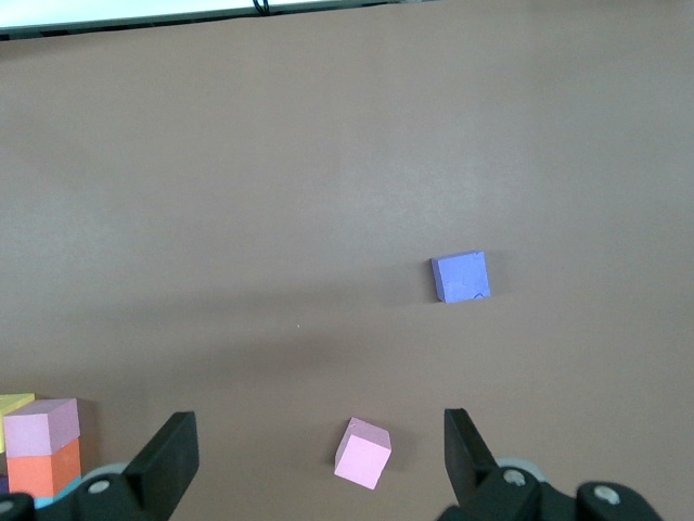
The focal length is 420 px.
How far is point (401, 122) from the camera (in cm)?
59.9
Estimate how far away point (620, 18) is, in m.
0.583
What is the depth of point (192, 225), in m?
0.615
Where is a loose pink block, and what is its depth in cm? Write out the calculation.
Location: (362, 453)
Opposite edges: (351, 481), (374, 426)
Apparent size = sqrt((374 - 351)**2 + (481 - 426)**2) = 60 px
Actual size ~ 7.9 cm
Distance = focal length * actual size / apparent size = 420 * 7.9 / 60 = 55.3 cm
